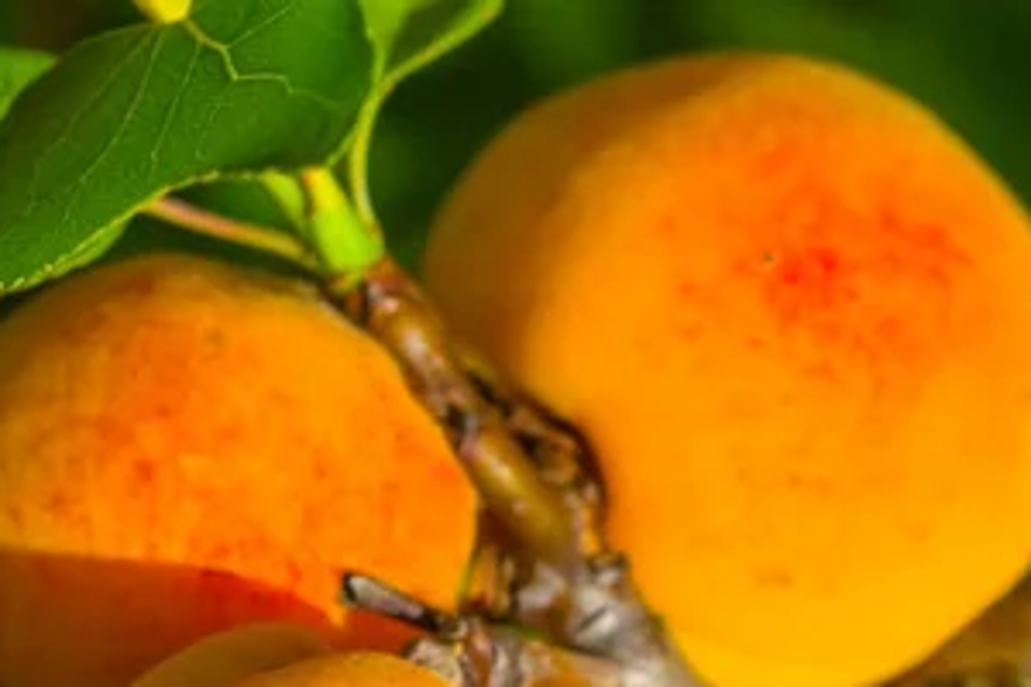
Give me the range from the camera to the apricot stem at (606,606). 249 mm
Let me know the depth of the green stem at (328,221). 246 mm
Q: distance between the leaf stem at (231,231) and the green stem at (328,221)? 9 mm
If I'm looking through this camera, how far away is the spot at pixel (668,520)? 257 mm
